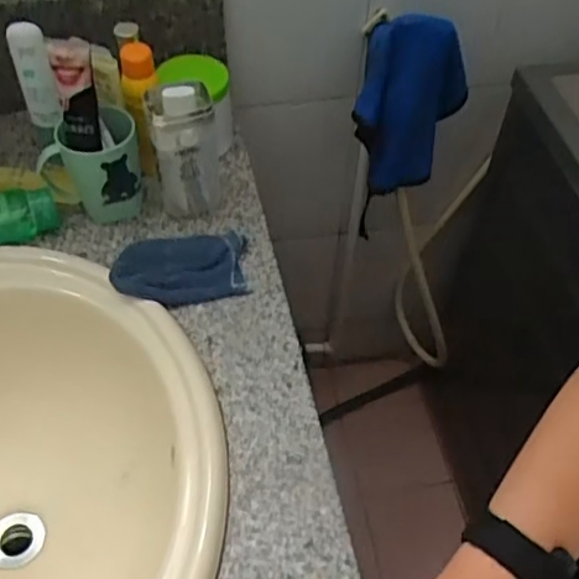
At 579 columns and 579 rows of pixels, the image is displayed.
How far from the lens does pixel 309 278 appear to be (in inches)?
51.78

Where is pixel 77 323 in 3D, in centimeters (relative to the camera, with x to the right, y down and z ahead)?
(-22.4, 3.6, 73.1)

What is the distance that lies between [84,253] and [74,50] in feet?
0.706

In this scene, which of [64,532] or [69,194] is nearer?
[64,532]

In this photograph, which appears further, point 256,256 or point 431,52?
point 431,52

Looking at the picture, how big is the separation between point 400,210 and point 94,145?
61.4cm

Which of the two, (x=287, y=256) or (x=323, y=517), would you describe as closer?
(x=323, y=517)

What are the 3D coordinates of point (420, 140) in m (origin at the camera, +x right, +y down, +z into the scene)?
(0.196, -0.224, 1.036)

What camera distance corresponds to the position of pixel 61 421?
0.742 m

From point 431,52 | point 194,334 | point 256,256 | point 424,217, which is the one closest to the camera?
point 194,334

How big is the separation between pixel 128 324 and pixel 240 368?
12.8 centimetres

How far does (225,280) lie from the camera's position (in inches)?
29.18

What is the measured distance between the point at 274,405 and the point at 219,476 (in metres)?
0.099

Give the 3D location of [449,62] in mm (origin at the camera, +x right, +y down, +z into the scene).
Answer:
(208, -295, 897)

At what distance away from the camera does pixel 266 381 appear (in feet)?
2.237

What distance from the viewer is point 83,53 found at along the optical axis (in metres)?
0.689

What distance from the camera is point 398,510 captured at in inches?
52.82

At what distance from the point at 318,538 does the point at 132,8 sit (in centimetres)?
63.5

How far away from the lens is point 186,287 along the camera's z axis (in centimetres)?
73.2

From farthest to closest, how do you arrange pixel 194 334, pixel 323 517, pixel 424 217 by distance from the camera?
pixel 424 217 > pixel 194 334 > pixel 323 517

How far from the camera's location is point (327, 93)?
103.8 cm

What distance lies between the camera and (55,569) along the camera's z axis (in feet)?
2.359

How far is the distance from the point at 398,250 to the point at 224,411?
71.8 centimetres
